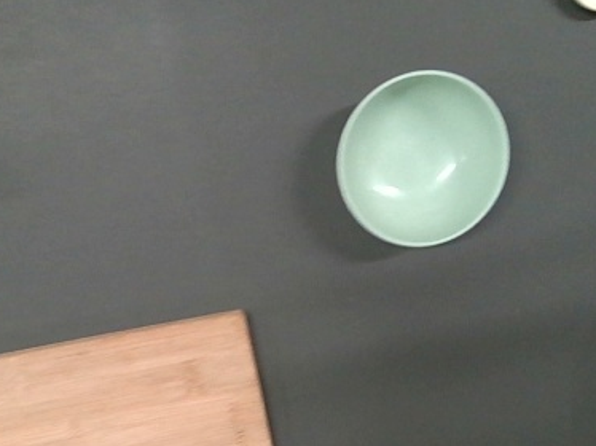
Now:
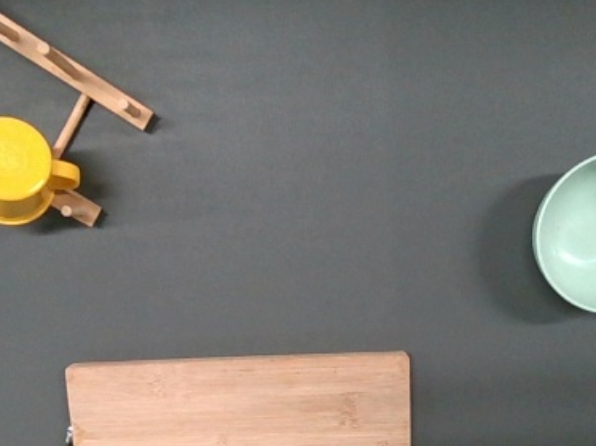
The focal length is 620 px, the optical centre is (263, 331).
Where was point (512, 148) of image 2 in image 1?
[312, 82]
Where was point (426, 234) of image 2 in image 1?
[239, 186]
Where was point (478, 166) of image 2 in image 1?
[281, 106]
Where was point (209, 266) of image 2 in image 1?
[21, 253]
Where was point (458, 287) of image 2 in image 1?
[282, 236]
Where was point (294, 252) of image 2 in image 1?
[106, 225]
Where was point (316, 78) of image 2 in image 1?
[90, 33]
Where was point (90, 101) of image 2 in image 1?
out of view
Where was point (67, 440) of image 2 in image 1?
out of view
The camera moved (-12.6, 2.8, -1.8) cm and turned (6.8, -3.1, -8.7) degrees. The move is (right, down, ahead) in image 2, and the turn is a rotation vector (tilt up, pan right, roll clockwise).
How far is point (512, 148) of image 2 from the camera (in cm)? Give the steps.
In image 1: (312, 82)
Lens distortion: small
With the camera's turn undone = (312, 82) rotated by (-6.8, 3.1, 8.7) degrees = (374, 175)
Parallax in x = 374 - 512 = -138 px
Pixels from centre = 374 - 263 = 111 px
Depth = (focal length · move right - pixels from centre · move ahead) / parallax = (620 · (-12.6) - 111 · (-1.8)) / (-138) = (-7812 - (-199.8)) / (-138) = -7612.2 / (-138) = 55.2 cm
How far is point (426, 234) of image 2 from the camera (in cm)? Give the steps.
In image 1: (239, 186)
Lens distortion: small
With the camera's turn undone = (239, 186) rotated by (-6.8, 3.1, 8.7) degrees = (289, 262)
Parallax in x = 289 - 426 = -137 px
Pixels from centre = 289 - 263 = 26 px
Depth = (focal length · move right - pixels from centre · move ahead) / parallax = (620 · (-12.6) - 26 · (-1.8)) / (-137) = (-7812 - (-46.8)) / (-137) = -7765.2 / (-137) = 56.7 cm
